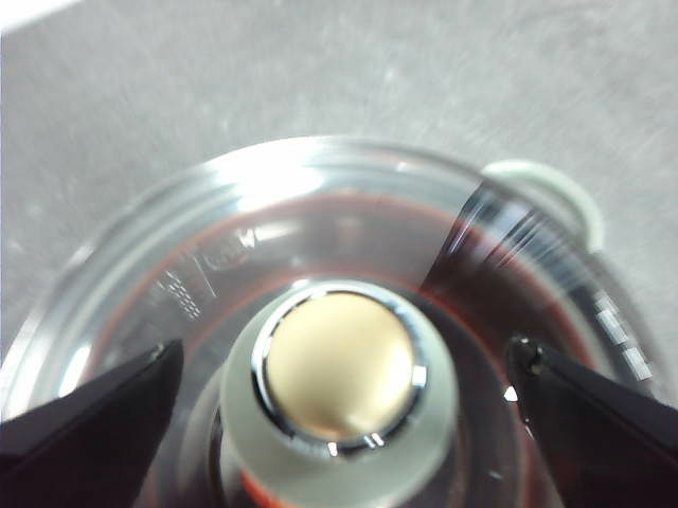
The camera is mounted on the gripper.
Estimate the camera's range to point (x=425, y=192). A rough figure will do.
~23 centimetres.

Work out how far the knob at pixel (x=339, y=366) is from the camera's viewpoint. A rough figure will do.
~13 centimetres.

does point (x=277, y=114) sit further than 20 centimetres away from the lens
Yes.

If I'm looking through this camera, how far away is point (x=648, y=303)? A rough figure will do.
~34 centimetres.

